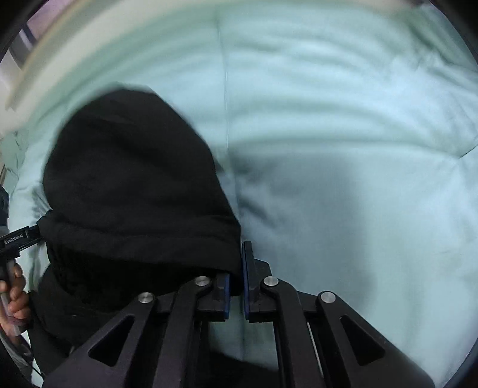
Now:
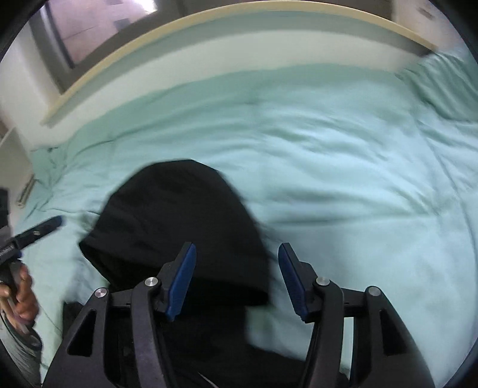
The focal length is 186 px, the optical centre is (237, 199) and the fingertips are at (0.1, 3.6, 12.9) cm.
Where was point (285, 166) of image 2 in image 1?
[257, 77]
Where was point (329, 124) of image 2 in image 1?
[314, 37]
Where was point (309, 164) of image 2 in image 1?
[289, 73]
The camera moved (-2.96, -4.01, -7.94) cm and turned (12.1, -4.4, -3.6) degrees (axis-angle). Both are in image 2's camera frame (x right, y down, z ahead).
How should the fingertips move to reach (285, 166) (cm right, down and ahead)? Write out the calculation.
In image 1: (257, 77)
Lens distortion: too large to triangulate
Estimated depth: about 25.8 cm
Right of the camera: about 7.0 cm
Down from the camera: about -4.7 cm
Offset = (right, down, depth) - fingertips = (7.0, -4.7, 25.8) - (0.1, 3.6, 12.9) = (6.9, -8.3, 12.9) cm
Between the fingers? no
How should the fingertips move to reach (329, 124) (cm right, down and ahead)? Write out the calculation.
In image 1: (314, 37)
Lens distortion: too large to triangulate
Estimated depth: about 26.4 cm
Right of the camera: about 15.4 cm
Down from the camera: about -12.6 cm
Offset = (right, down, depth) - fingertips = (15.4, -12.6, 26.4) - (0.1, 3.6, 12.9) = (15.3, -16.2, 13.5) cm
Between the fingers? no
